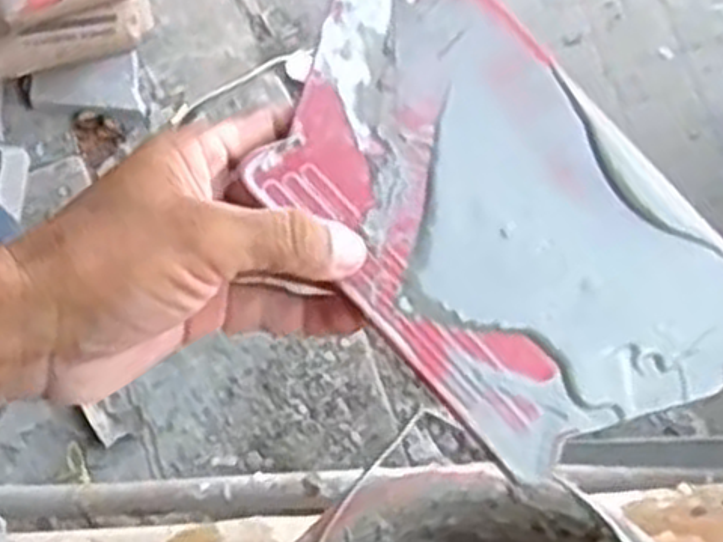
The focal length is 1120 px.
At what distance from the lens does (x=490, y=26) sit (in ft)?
1.533

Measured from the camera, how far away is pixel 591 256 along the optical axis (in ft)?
1.503

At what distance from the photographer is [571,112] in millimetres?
467

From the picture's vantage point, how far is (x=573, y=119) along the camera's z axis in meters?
0.466

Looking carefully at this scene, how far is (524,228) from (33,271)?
0.635 ft

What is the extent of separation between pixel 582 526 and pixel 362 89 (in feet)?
0.895

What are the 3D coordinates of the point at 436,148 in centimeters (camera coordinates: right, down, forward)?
(2.9, -4.8, 44.4)

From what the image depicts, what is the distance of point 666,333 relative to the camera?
461 millimetres

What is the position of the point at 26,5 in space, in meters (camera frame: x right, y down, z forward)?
(-0.678, -0.540, 2.192)

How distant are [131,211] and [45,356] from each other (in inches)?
2.27

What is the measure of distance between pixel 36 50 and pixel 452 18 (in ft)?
6.763

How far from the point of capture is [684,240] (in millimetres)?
473

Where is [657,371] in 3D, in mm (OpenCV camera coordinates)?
(115, 39, 456)

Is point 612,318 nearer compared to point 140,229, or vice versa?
point 140,229

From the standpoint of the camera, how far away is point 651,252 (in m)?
0.467

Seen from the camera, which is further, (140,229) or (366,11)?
(366,11)

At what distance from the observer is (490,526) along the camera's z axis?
25.36 inches

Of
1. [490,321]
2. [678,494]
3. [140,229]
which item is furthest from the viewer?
[678,494]

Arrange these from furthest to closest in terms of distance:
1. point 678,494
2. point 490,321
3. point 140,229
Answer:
1. point 678,494
2. point 490,321
3. point 140,229

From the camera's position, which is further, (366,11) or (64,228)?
(366,11)

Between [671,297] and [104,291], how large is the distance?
230mm

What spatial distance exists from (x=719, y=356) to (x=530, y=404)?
84mm

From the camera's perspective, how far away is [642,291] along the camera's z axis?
0.462 m
